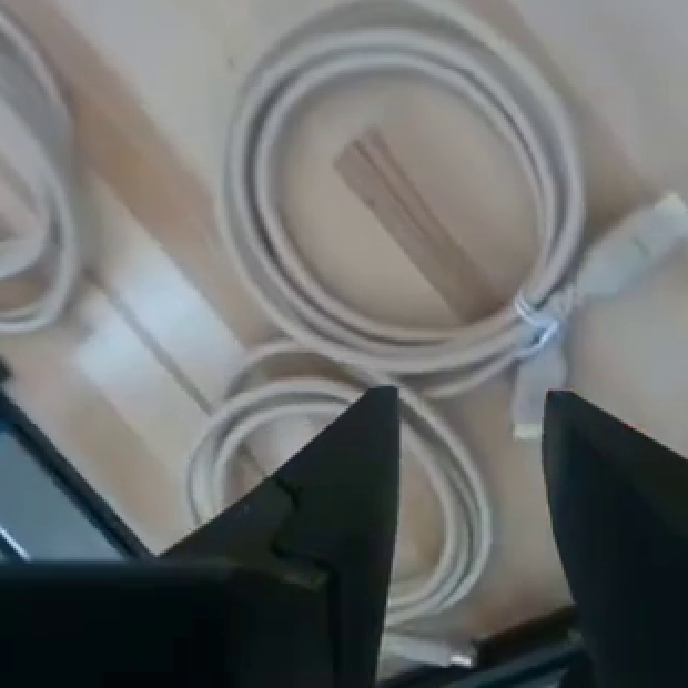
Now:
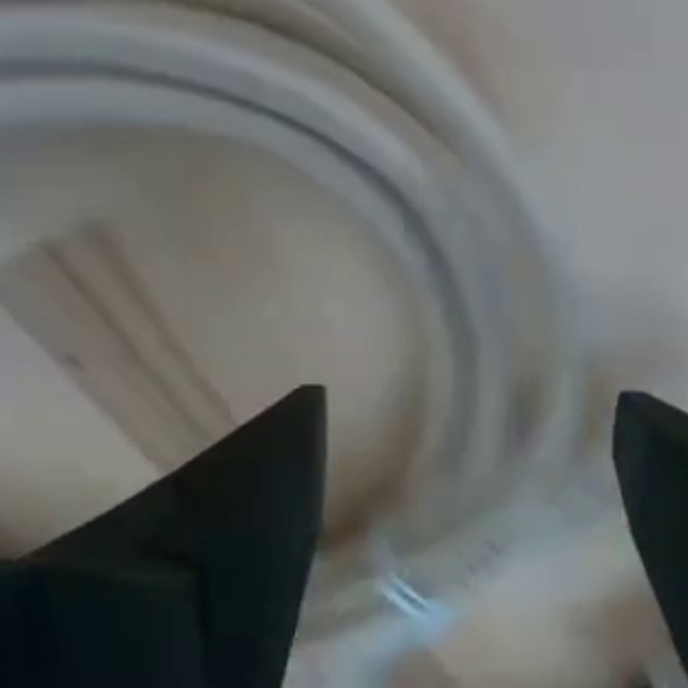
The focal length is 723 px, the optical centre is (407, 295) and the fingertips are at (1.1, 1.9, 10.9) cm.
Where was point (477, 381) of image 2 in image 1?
[567, 209]
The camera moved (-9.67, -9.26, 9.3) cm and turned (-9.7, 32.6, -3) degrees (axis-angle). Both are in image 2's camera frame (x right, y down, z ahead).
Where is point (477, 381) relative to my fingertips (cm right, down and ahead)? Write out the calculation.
Same point in image 1: (567, 209)
Lens distortion: small
With the camera's turn undone = (567, 209) rotated by (9.7, -32.6, 3) degrees = (148, 69)
Shift in x = 148 - 477 = -329 px
Pixels from centre = 148 - 407 = -259 px
Depth = (focal length · move right - pixels from centre · move ahead) / shift = (723 · (-9.67) - (-259) · 9.3) / (-329) = (-6991.41 - (-2408.7)) / (-329) = -4582.71 / (-329) = 13.9 cm
Right of the camera = (x - centre x) · depth / focal length = (477 - 407) · 13.9 / 723 = 1.3 cm
Down from the camera = (y - centre y) · depth / focal length = (381 - 295) · 13.9 / 723 = 1.7 cm
Offset = (right, down, depth) - fingertips = (1.3, 1.7, 13.9) - (1.1, 1.9, 10.9) = (0.2, -0.2, 3.0) cm
If I closed now, would that point be between the fingertips? no
